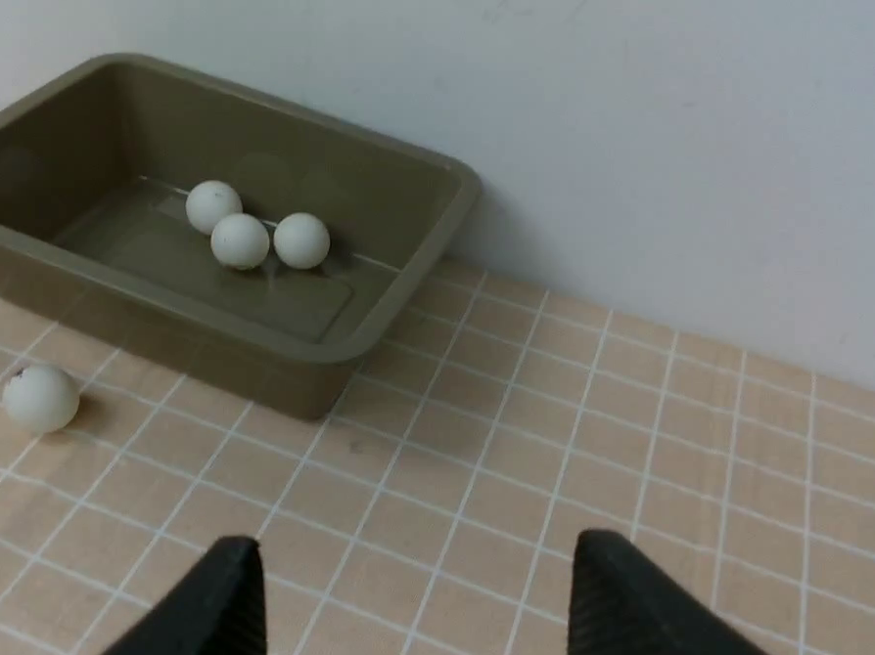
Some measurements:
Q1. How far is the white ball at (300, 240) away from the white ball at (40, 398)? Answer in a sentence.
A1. Measured point to point, the white ball at (300, 240) and the white ball at (40, 398) are 210 mm apart.

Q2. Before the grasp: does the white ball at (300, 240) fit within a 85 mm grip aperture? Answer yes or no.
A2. Yes.

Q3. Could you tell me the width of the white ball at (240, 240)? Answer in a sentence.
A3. Side to side, the width of the white ball at (240, 240) is about 39 mm.

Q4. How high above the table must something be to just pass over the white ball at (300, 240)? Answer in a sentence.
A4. The top of the white ball at (300, 240) is 44 mm above the table.

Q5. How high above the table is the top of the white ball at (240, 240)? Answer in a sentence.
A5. Measured up from the table, the highest point of the white ball at (240, 240) is at 48 mm.

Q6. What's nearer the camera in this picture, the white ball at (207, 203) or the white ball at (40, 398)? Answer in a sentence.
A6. The white ball at (207, 203) and the white ball at (40, 398) differ in depth, and the closer of them is the white ball at (40, 398).

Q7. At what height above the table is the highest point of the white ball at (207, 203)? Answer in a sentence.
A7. The top of the white ball at (207, 203) is 46 mm above the table.

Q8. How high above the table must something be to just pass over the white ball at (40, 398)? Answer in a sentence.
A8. The top of the white ball at (40, 398) is 39 mm above the table.

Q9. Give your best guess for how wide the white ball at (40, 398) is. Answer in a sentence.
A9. The white ball at (40, 398) is approximately 39 mm in width.

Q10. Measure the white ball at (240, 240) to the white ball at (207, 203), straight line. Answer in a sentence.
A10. In the real scene, the white ball at (240, 240) and the white ball at (207, 203) are separated by 54 mm, point to point.

